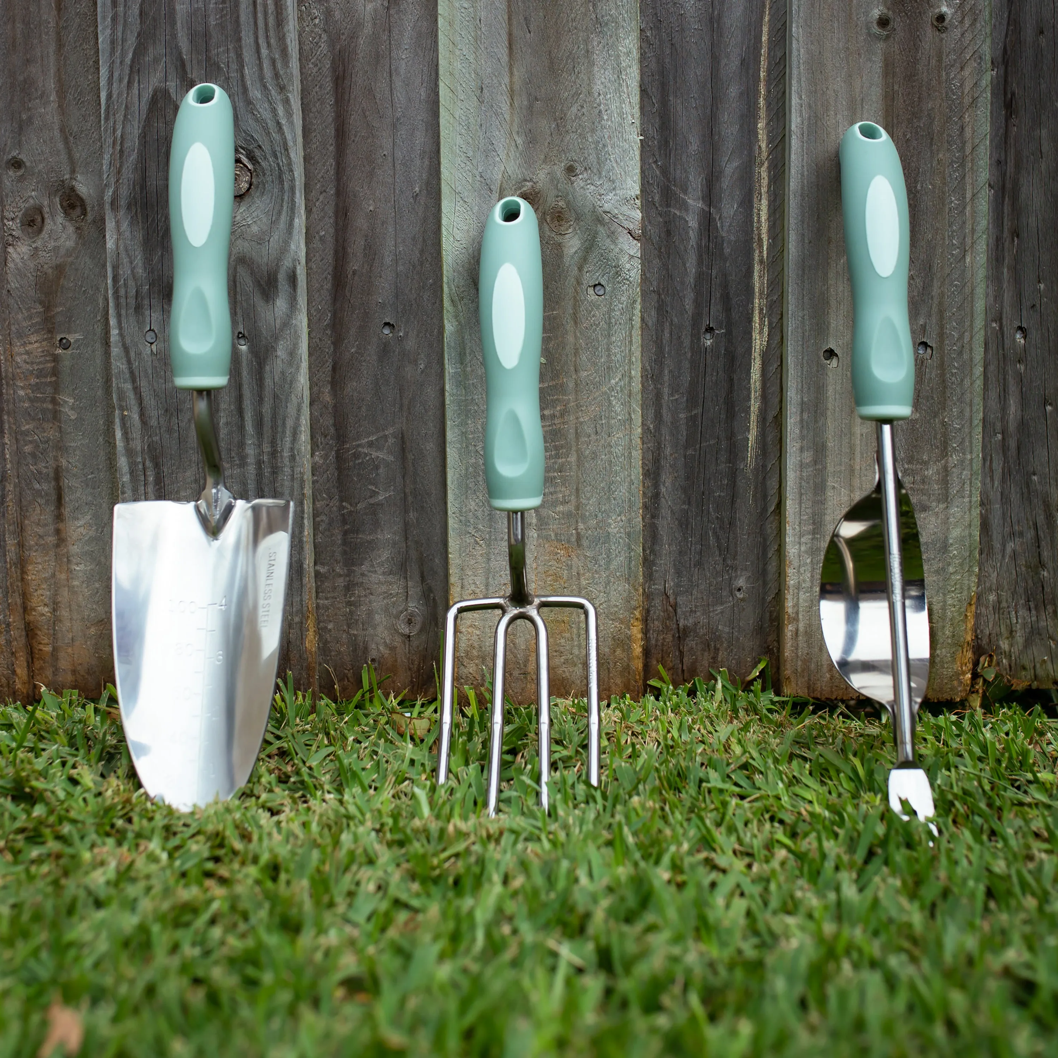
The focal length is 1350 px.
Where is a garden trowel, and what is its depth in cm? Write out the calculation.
Position in the image: (206, 540)
Edges: (196, 804), (206, 85)
Size in pixels = sqrt((206 - 196)^2 + (804 - 85)^2) = 719 px
Physical size ≈ 31.2 cm
Distance from the camera = focal length * physical size / size in pixels = 1350 * 31.2 / 719 = 58.6 cm
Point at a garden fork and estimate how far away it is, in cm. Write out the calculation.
Position in the image: (517, 481)
Edges: (509, 198), (543, 807)
Size in pixels = sqrt((543 - 509)^2 + (807 - 198)^2) = 610 px
Physical size ≈ 26.3 cm
Distance from the camera = focal length * physical size / size in pixels = 1350 * 26.3 / 610 = 58.2 cm
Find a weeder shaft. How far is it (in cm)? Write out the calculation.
Position in the image: (896, 600)
Edges: (887, 422), (906, 762)
Size in pixels = sqrt((906 - 887)^2 + (762 - 422)^2) = 341 px
Physical size ≈ 14.3 cm
Distance from the camera = focal length * physical size / size in pixels = 1350 * 14.3 / 341 = 56.6 cm
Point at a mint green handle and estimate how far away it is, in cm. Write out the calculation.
Position in the image: (513, 354)
Edges: (509, 198), (515, 509)
Size in pixels = sqrt((515 - 509)^2 + (509 - 198)^2) = 311 px
Physical size ≈ 13.4 cm
Distance from the camera = focal length * physical size / size in pixels = 1350 * 13.4 / 311 = 58.2 cm
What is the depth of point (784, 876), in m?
0.508
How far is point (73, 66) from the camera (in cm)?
64.5
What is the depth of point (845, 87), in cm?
63.0
